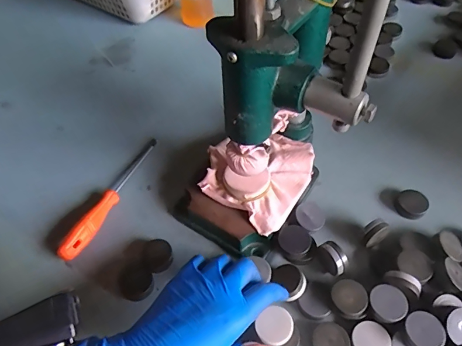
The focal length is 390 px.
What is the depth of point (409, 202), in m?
0.42
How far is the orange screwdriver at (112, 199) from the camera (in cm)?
44.2
